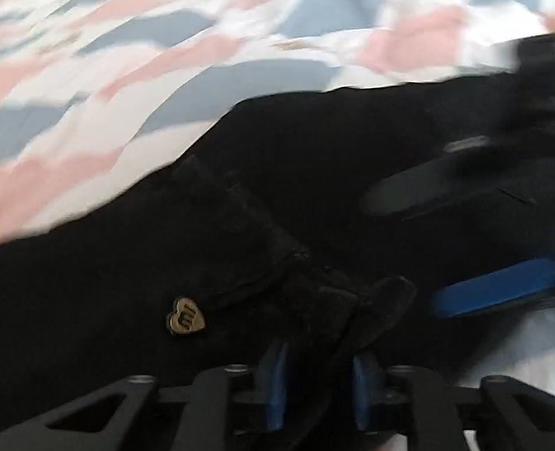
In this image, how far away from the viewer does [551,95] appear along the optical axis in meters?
0.092

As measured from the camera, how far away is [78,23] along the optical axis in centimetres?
56.8

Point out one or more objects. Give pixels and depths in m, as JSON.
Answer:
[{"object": "black garment", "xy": [67, 291], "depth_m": 0.188}, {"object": "small gold heart charm", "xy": [186, 317], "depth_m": 0.177}]

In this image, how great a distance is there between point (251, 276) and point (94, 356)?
0.077 meters

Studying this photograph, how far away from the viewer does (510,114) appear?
100 millimetres

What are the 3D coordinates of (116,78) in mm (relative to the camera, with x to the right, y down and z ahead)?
(-172, -155, 425)

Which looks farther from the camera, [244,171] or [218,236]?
[244,171]

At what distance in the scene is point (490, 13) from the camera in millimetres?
476

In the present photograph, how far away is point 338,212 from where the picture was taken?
0.237 metres

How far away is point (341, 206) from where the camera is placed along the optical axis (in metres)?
0.240

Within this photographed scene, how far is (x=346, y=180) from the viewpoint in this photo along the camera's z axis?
9.92 inches

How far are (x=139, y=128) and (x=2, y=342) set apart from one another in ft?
0.698

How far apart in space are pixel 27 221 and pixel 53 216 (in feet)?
0.062

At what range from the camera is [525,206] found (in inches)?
9.49

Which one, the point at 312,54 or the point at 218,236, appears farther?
the point at 312,54

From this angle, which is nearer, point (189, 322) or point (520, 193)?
point (189, 322)

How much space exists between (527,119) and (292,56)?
0.364 metres

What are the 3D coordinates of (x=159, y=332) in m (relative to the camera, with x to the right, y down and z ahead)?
(-0.050, 0.044, 0.174)
